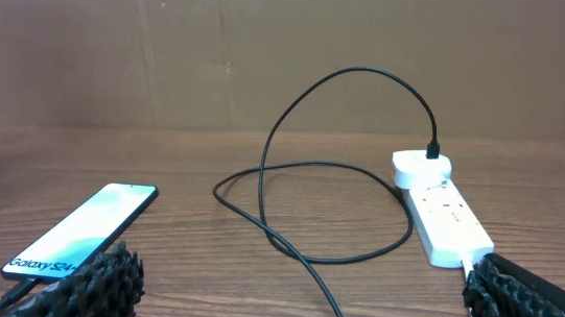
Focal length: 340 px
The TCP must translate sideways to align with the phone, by 25.0 centimetres left.
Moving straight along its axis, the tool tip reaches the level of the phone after 21.6 centimetres.
